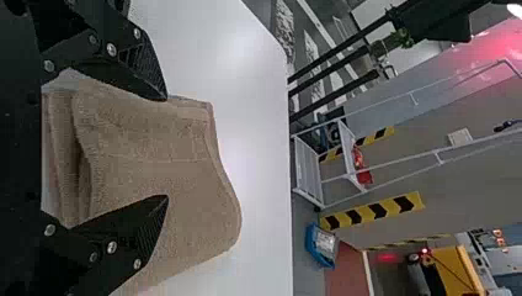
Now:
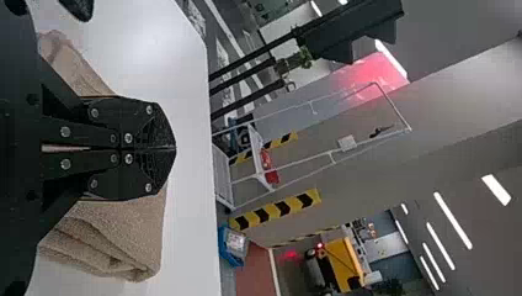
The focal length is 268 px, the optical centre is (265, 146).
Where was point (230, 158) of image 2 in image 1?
[320, 155]
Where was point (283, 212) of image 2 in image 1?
[378, 215]
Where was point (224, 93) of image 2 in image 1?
[314, 87]
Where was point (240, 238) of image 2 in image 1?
[330, 239]
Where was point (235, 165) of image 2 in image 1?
[325, 163]
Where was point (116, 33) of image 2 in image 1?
[191, 68]
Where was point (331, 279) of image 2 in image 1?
[439, 290]
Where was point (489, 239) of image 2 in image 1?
out of view
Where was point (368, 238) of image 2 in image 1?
[493, 246]
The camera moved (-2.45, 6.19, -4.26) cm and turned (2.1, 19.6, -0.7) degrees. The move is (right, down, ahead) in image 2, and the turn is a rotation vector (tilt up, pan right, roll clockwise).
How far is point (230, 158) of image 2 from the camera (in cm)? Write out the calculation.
Same point in image 1: (320, 155)
Lens distortion: small
Corrected for the turn = (320, 155) rotated by (-2.1, -19.6, 0.7) degrees = (227, 165)
Parallax in y = 165 - 158 = 7 px, too small to triangulate
Depth by eye: about 264.4 cm
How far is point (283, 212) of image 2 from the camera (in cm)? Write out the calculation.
Same point in image 1: (378, 215)
Lens distortion: small
Corrected for the turn = (378, 215) rotated by (-2.1, -19.6, 0.7) degrees = (280, 221)
Parallax in y = 221 - 212 = 9 px, too small to triangulate
Depth by eye: about 217.5 cm
